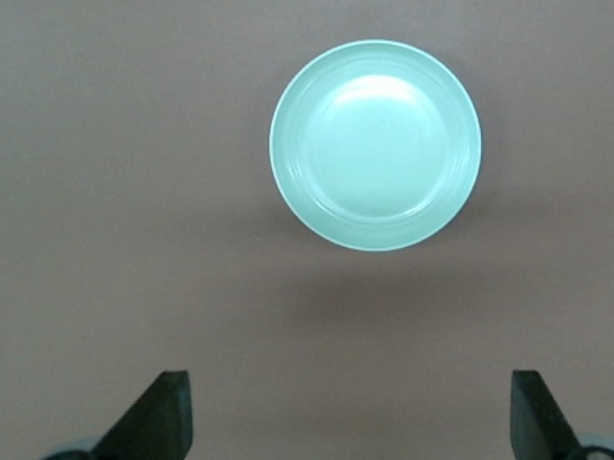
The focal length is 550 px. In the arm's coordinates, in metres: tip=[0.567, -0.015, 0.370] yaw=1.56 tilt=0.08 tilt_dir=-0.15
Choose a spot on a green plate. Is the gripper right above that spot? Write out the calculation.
Green plate: at (374, 129)
Where the gripper would land: (380, 176)
Gap right in the picture ≈ -0.004 m
Gap up in the picture ≈ 0.046 m
Picture right, in the arm's axes = (cos(yaw), sin(yaw)) = (cos(1.56), sin(1.56)) = (0.011, 1.000)
Picture up, in the arm's axes = (-sin(yaw), cos(yaw)) = (-1.000, 0.011)
Move = gap right * picture right + gap up * picture up = -0.004 * (0.011, 1.000) + 0.046 * (-1.000, 0.011) = (-0.046, -0.003) m
Goal = tip + move = (0.567, -0.015) + (-0.046, -0.003) = (0.521, -0.018) m
Length of the move = sqrt((-0.046)^2 + (-0.003)^2) = 0.046 m
Lined up (within 0.02 m)? 0.046 >= 0.02, so no
